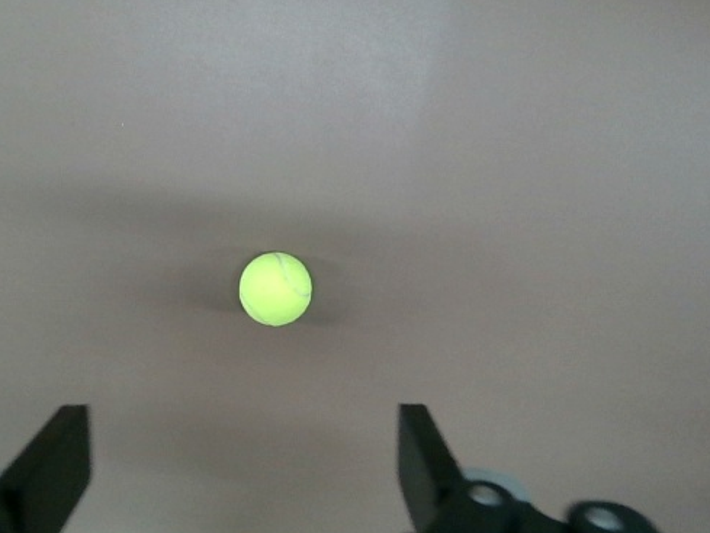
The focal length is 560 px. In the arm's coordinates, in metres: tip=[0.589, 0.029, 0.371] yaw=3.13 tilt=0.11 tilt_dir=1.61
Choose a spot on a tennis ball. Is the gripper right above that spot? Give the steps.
Tennis ball: pixel (273, 279)
Going straight down, the gripper lands at: (267, 195)
Gap right in the picture ≈ 0.005 m
Gap up in the picture ≈ -0.066 m
Picture right, in the arm's axes = (cos(yaw), sin(yaw)) = (cos(3.13), sin(3.13)) = (-1.000, 0.012)
Picture up, in the arm's axes = (-sin(yaw), cos(yaw)) = (-0.012, -1.000)
Move = gap right * picture right + gap up * picture up = 0.005 * (-1.000, 0.012) + (-0.066) * (-0.012, -1.000) = (-0.004, 0.066) m
Target = tip + move = (0.589, 0.029) + (-0.004, 0.066) = (0.585, 0.095) m
Distance to move = sqrt((-0.004)^2 + 0.066^2) = 0.066 m
Lined up (within 0.02 m)? 0.066 >= 0.02, so no
